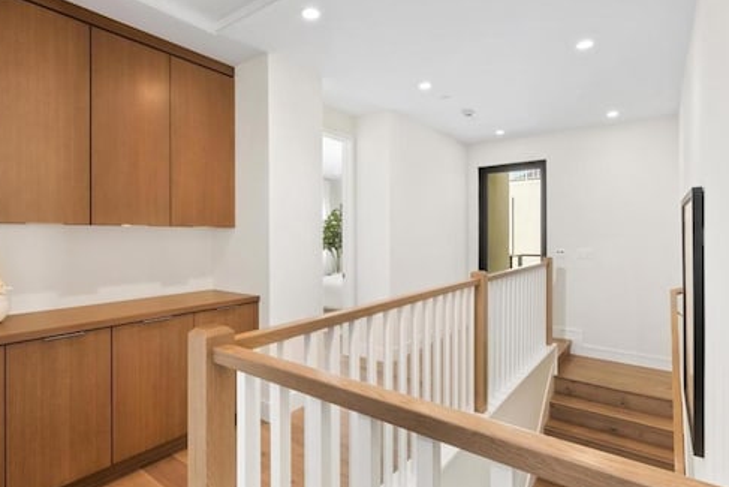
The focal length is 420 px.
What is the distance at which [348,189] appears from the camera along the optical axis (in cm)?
440

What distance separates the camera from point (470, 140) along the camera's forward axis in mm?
5546

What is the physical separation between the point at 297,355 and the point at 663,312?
12.7ft

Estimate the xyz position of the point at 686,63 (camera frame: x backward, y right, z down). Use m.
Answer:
(-3.08, 2.25, -1.26)

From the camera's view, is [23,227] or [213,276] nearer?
[23,227]

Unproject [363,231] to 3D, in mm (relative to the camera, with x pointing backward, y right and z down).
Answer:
(-4375, -30, -126)

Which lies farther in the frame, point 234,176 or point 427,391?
point 234,176

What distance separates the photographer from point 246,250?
293cm

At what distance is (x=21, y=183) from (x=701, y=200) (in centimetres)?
308

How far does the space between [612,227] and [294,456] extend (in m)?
4.20

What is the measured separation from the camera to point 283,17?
7.70ft

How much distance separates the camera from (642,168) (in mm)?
4656

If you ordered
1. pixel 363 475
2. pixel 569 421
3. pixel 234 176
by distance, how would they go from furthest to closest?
pixel 569 421, pixel 234 176, pixel 363 475

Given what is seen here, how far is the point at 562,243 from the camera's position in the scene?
16.8 feet

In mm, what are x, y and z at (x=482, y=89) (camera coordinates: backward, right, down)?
(-3635, 999, -1321)

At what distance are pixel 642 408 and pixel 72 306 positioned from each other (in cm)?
458

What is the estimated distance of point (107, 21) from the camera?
7.39ft

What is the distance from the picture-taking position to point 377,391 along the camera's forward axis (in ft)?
2.68

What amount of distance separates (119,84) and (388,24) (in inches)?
63.8

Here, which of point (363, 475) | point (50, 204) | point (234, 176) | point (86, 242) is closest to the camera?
point (363, 475)

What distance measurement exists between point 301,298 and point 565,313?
3.49 meters

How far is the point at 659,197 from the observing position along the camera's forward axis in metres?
4.57

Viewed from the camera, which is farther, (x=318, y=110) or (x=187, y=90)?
(x=318, y=110)
